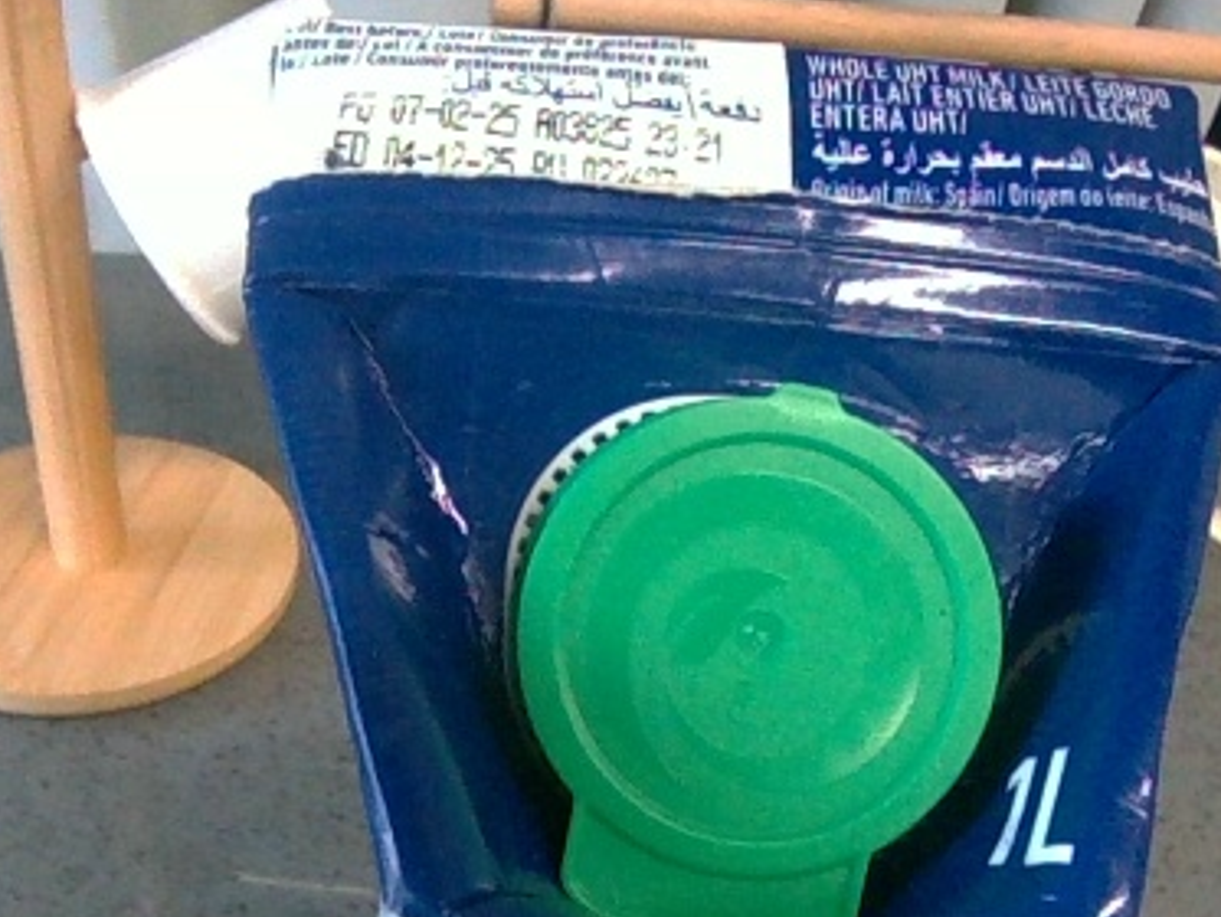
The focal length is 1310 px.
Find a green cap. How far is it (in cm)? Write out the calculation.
Pixel: (754, 653)
Opposite edges: (534, 730), (999, 622)
Span in the image = sqrt((999 - 534)^2 + (730 - 622)^2) = 477 px
Real span ≈ 2.8 cm
Distance from the camera = focal length * real span / span in the image = 1310 * 2.8 / 477 = 7.7 cm
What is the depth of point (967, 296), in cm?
8.5
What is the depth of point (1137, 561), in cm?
8.0
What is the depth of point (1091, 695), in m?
0.078
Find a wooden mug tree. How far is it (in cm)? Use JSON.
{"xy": [73, 479], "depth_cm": 37.6}
